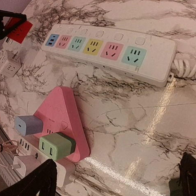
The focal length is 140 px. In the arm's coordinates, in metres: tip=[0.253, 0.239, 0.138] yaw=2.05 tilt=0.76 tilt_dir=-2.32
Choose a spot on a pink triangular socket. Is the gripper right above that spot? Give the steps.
Pink triangular socket: pixel (59, 116)
Going straight down, the gripper lands at: (140, 148)
Offset right in the picture ≈ -0.129 m
Offset up in the picture ≈ 0.053 m
Picture right, in the arm's axes = (cos(yaw), sin(yaw)) = (cos(2.05), sin(2.05)) = (-0.461, 0.887)
Picture up, in the arm's axes = (-sin(yaw), cos(yaw)) = (-0.887, -0.461)
Move = offset right × picture right + offset up × picture up = -0.129 × (-0.461, 0.887) + 0.053 × (-0.887, -0.461) = (0.012, -0.139) m
New position = tip + move = (0.253, 0.239) + (0.012, -0.139) = (0.265, 0.100) m
Distance to move = √(0.012² + (-0.139)²) = 0.140 m
Lined up (within 0.02 m)? 0.140 ≥ 0.02, so no
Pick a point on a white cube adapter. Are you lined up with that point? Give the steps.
White cube adapter: pixel (8, 65)
Going straight down, the gripper lands at: (140, 148)
Offset right in the picture ≈ -0.356 m
Offset up in the picture ≈ 0.201 m
Picture right, in the arm's axes = (cos(yaw), sin(yaw)) = (cos(2.05), sin(2.05)) = (-0.461, 0.887)
Picture up, in the arm's axes = (-sin(yaw), cos(yaw)) = (-0.887, -0.461)
Move = offset right × picture right + offset up × picture up = -0.356 × (-0.461, 0.887) + 0.201 × (-0.887, -0.461) = (-0.014, -0.408) m
New position = tip + move = (0.253, 0.239) + (-0.014, -0.408) = (0.239, -0.169) m
Distance to move = √((-0.014)² + (-0.408)²) = 0.408 m
Lined up (within 0.02 m)? 0.408 ≥ 0.02, so no
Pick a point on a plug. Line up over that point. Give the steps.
Plug: pixel (19, 29)
Going straight down, the gripper lands at: (140, 148)
Offset right in the picture ≈ -0.266 m
Offset up in the picture ≈ 0.264 m
Picture right, in the arm's axes = (cos(yaw), sin(yaw)) = (cos(2.05), sin(2.05)) = (-0.461, 0.887)
Picture up, in the arm's axes = (-sin(yaw), cos(yaw)) = (-0.887, -0.461)
Move = offset right × picture right + offset up × picture up = -0.266 × (-0.461, 0.887) + 0.264 × (-0.887, -0.461) = (-0.112, -0.358) m
New position = tip + move = (0.253, 0.239) + (-0.112, -0.358) = (0.141, -0.119) m
Distance to move = √((-0.112)² + (-0.358)²) = 0.375 m
Already lined up (within 0.02 m)? 0.375 ≥ 0.02, so no
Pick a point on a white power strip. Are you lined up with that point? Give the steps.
White power strip: pixel (110, 47)
Going straight down, the gripper lands at: (140, 148)
Offset right in the picture ≈ -0.040 m
Offset up in the picture ≈ 0.173 m
Picture right, in the arm's axes = (cos(yaw), sin(yaw)) = (cos(2.05), sin(2.05)) = (-0.461, 0.887)
Picture up, in the arm's axes = (-sin(yaw), cos(yaw)) = (-0.887, -0.461)
Move = offset right × picture right + offset up × picture up = -0.040 × (-0.461, 0.887) + 0.173 × (-0.887, -0.461) = (-0.135, -0.115) m
New position = tip + move = (0.253, 0.239) + (-0.135, -0.115) = (0.118, 0.124) m
Distance to move = √((-0.135)² + (-0.115)²) = 0.177 m
Lined up (within 0.02 m)? 0.177 ≥ 0.02, so no
